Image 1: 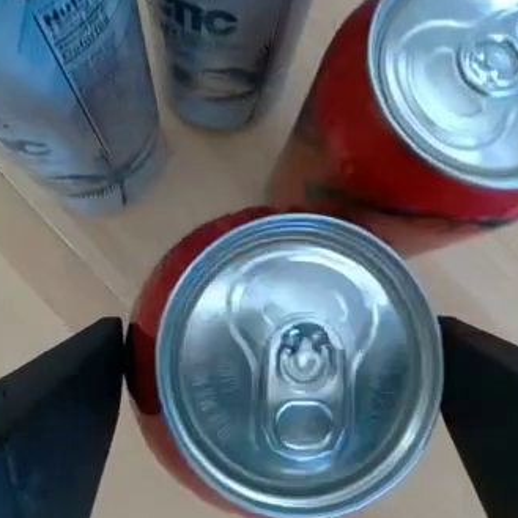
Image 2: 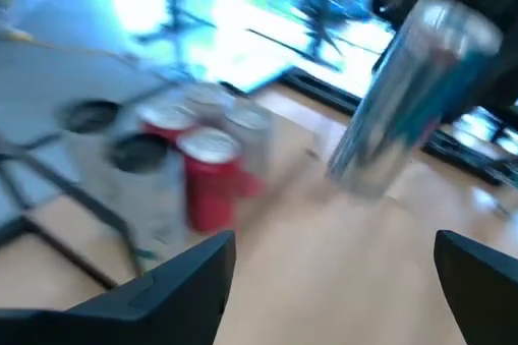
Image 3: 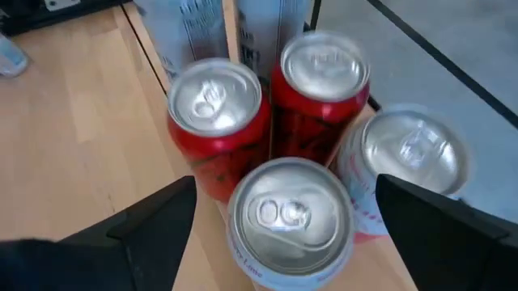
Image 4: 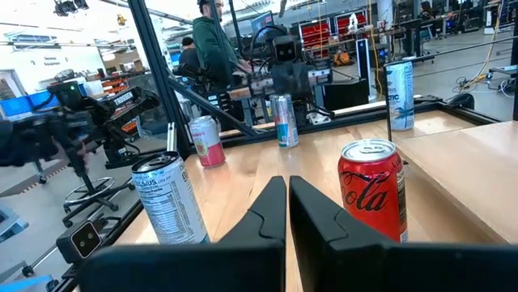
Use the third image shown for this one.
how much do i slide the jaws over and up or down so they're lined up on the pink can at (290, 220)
0.4 centimeters to the right; 1.7 centimeters down

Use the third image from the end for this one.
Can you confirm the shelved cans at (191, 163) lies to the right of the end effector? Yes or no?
No

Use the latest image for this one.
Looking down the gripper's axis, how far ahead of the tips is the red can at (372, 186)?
About 13.0 centimeters

